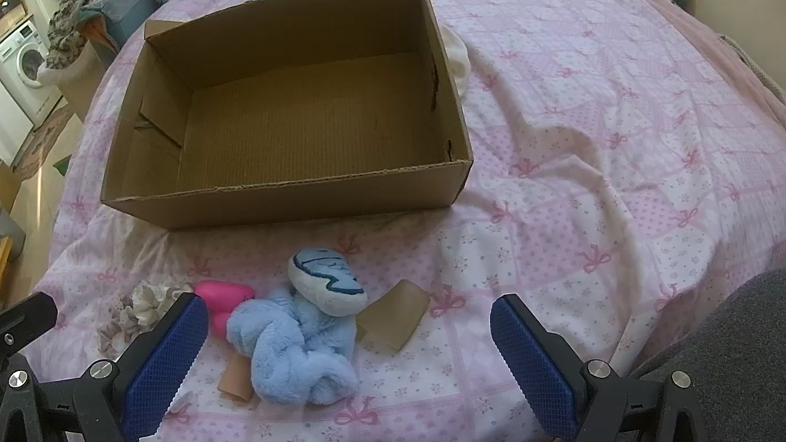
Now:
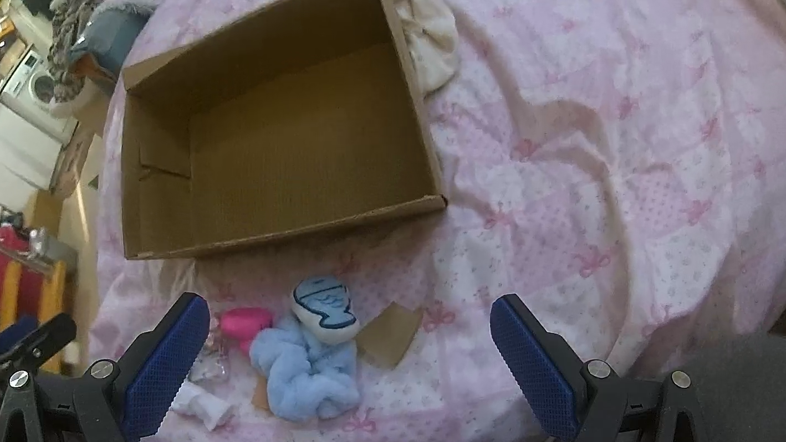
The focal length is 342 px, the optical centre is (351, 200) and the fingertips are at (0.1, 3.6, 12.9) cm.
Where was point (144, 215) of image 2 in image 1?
[130, 165]
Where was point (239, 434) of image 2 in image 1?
[196, 426]
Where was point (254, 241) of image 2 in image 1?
[256, 191]
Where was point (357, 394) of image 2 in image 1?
[356, 380]
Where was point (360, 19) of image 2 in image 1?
[390, 21]
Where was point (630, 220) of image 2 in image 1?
[628, 220]
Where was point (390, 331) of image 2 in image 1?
[395, 312]
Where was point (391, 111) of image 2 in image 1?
[405, 112]
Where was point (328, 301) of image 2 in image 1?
[336, 267]
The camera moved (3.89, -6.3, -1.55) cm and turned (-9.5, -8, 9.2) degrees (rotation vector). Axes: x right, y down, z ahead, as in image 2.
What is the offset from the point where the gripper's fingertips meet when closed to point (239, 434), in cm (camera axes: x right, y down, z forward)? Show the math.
Match in image 1: (196, 426)
Lens distortion: too large to triangulate
Estimated depth ≈ 22.3 cm
Right of the camera ≈ -9.3 cm
Down from the camera ≈ 19.3 cm
Offset = (right, down, depth) - fingertips = (-9.3, 19.3, 22.3) - (0.1, 3.6, 12.9) = (-9.4, 15.7, 9.4) cm
Between the fingers? no
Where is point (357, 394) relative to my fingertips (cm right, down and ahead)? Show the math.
Match in image 1: (356, 380)
Lens distortion: too large to triangulate
Estimated depth ≈ 20.6 cm
Right of the camera ≈ 0.4 cm
Down from the camera ≈ 13.2 cm
Offset = (right, down, depth) - fingertips = (0.4, 13.2, 20.6) - (0.1, 3.6, 12.9) = (0.3, 9.6, 7.7) cm
Between the fingers? no
